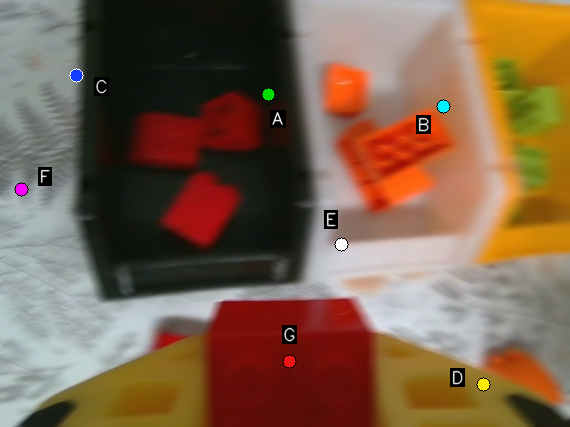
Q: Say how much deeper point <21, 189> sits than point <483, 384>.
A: 7.7 inches
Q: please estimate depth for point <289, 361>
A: 2.9 inches
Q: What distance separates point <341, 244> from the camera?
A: 9.9 inches
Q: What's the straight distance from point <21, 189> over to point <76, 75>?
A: 3.5 inches
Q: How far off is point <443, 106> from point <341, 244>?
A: 4.9 inches
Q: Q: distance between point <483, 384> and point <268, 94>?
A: 9.4 inches
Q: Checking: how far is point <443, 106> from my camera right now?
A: 11.1 inches
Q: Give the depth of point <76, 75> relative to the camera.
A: 11.3 inches
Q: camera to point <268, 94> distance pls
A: 10.8 inches
